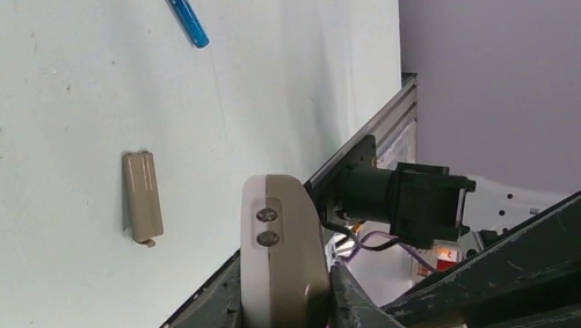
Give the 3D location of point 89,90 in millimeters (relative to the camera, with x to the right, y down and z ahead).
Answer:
(-114, -41, 289)

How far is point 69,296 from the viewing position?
0.285 meters

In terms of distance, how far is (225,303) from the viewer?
108mm

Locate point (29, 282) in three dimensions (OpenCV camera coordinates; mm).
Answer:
(-140, 63, 263)

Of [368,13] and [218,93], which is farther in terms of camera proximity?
[368,13]

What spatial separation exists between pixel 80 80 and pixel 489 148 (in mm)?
680

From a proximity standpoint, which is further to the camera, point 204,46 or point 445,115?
point 445,115

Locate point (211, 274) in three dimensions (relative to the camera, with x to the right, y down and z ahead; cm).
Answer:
(-6.4, 9.0, 40.2)

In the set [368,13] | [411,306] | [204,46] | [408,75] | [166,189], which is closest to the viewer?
[411,306]

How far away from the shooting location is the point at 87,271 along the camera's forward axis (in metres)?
0.295

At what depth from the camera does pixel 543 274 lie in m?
0.145

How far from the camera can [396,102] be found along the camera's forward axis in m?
0.747

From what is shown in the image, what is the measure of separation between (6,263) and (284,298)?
0.207m

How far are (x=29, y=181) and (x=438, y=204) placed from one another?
1.250ft

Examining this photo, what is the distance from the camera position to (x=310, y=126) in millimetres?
528

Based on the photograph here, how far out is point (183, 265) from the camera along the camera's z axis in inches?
14.58

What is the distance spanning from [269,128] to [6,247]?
254mm

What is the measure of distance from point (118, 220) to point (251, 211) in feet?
0.715

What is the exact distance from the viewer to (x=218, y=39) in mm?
386

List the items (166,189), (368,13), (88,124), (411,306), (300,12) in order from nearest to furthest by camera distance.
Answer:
(411,306) < (88,124) < (166,189) < (300,12) < (368,13)

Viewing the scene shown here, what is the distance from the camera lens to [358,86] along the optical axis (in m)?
0.630

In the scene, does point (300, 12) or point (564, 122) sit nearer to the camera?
point (300, 12)

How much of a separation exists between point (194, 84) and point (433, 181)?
10.65 inches
